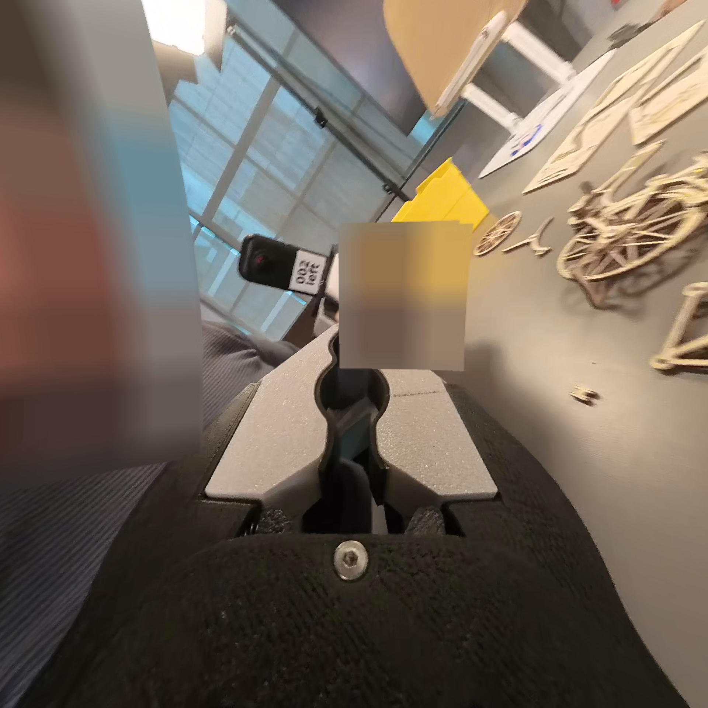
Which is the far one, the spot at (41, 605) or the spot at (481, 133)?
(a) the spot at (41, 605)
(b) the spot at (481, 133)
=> b
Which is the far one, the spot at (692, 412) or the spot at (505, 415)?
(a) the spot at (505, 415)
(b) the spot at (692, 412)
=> a
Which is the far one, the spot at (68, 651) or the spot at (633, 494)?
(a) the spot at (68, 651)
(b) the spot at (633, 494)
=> b
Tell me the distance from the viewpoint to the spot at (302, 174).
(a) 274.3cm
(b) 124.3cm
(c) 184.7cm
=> a
